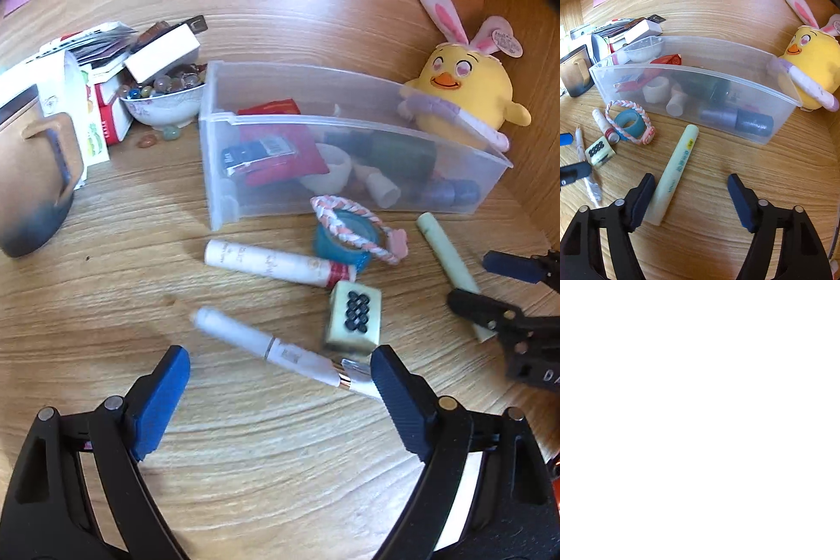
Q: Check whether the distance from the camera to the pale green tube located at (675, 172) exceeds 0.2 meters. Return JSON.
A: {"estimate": false}
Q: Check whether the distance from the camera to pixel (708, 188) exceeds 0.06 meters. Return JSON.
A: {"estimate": true}
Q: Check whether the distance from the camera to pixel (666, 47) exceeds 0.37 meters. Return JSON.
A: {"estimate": false}
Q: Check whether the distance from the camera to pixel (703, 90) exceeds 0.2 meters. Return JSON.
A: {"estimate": false}
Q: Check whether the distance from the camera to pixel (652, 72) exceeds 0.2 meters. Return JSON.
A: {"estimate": false}
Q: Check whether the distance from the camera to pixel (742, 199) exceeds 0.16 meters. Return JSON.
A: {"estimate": false}
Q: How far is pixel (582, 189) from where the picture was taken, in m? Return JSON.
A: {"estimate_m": 0.101}
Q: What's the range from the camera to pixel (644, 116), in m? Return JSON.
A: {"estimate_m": 0.145}
